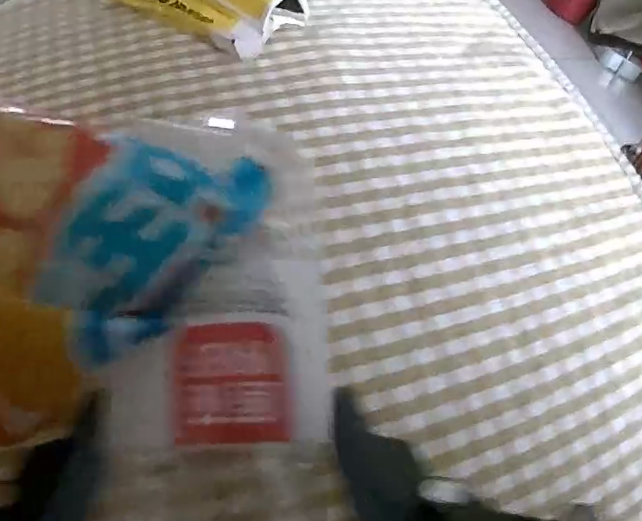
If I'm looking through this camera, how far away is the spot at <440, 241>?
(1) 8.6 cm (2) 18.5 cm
2

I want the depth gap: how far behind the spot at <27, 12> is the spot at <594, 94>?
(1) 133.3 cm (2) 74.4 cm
1

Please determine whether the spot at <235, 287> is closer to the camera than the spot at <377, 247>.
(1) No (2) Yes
2

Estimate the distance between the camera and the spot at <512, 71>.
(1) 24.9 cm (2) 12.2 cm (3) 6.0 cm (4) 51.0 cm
1

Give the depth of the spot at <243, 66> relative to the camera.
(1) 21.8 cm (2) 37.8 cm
1

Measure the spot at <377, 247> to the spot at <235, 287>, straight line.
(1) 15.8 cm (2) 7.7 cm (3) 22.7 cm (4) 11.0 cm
2

